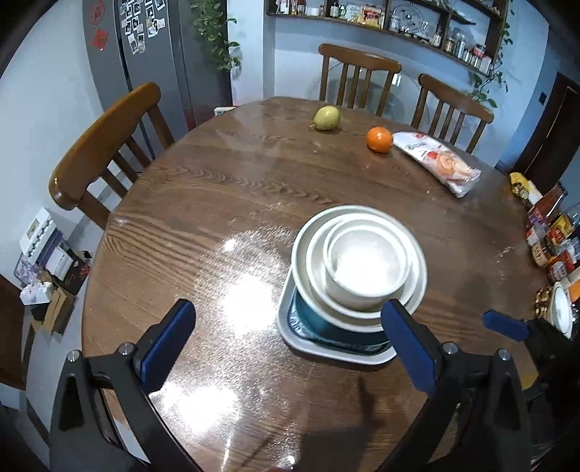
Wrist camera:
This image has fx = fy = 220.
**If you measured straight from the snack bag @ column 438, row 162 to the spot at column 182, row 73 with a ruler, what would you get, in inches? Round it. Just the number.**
46

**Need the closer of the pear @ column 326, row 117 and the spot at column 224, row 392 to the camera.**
spot at column 224, row 392

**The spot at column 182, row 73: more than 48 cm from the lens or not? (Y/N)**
Y

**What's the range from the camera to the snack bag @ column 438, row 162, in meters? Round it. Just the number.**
0.38

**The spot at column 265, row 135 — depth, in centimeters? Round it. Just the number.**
45

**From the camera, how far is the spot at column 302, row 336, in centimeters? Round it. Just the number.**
22

